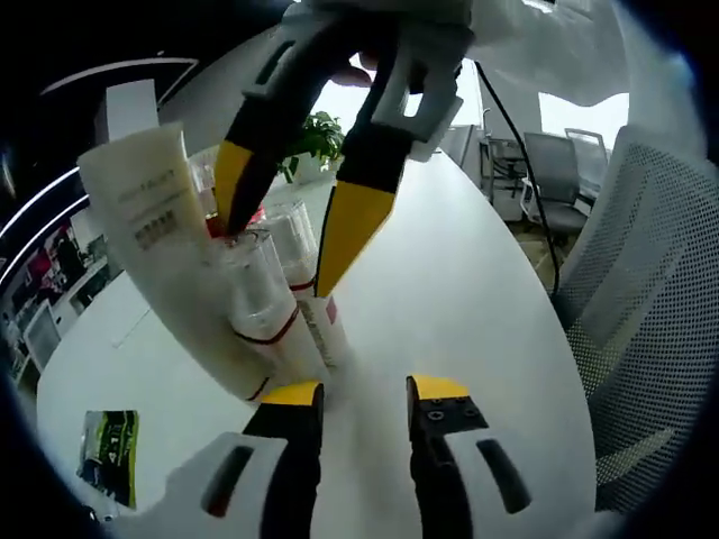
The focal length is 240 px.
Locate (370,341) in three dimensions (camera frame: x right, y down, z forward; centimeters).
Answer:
(0.4, 5.8, 18.6)

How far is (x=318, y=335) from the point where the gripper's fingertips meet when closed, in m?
0.035

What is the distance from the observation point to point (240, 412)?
0.138 metres

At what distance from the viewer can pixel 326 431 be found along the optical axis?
125 millimetres

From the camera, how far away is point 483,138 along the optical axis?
1668 millimetres

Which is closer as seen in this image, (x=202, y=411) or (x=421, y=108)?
(x=421, y=108)

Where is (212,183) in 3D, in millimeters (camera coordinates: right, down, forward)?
(-81, -46, 102)

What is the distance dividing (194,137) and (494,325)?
11.667 feet

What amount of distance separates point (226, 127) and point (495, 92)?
291.5 cm

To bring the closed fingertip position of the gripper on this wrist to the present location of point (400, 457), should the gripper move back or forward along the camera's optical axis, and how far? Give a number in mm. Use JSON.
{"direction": "back", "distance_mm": 20}

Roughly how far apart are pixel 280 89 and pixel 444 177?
0.628 meters

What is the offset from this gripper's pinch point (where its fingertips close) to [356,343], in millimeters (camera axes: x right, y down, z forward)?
(-4, 9, 63)

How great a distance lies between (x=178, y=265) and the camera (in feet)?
0.255

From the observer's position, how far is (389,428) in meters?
0.122

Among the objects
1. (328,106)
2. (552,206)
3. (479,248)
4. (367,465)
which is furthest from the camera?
(328,106)

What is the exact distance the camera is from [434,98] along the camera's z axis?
67 millimetres

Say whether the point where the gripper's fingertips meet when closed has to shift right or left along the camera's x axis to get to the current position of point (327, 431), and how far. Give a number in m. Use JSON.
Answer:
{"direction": "left", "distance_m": 0.021}

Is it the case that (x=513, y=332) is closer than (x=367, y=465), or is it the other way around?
(x=367, y=465)

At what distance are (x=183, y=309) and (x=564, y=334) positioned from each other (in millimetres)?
258

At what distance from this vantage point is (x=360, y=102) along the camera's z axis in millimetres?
1871

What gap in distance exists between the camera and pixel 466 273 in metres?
0.239

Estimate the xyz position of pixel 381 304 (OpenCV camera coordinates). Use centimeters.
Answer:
(1.6, 3.3, 22.2)

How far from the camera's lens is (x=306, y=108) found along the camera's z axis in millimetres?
89

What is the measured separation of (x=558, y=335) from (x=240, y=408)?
262 mm

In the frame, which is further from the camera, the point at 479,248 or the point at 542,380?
the point at 479,248

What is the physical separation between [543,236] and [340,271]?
2060 mm

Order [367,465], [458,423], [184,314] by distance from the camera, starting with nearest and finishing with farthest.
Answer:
[458,423], [184,314], [367,465]
